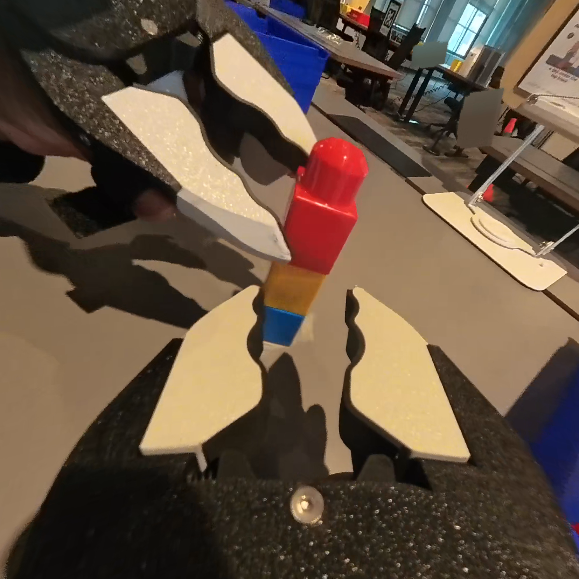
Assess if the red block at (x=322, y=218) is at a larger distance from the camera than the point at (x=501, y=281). Nope
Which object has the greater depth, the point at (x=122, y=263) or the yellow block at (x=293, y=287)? The point at (x=122, y=263)
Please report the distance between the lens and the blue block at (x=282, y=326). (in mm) 189 mm
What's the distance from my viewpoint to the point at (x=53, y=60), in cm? 11.1 cm
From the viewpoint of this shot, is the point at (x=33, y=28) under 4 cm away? Nope
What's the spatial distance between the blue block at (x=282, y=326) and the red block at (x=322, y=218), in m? 0.083 m
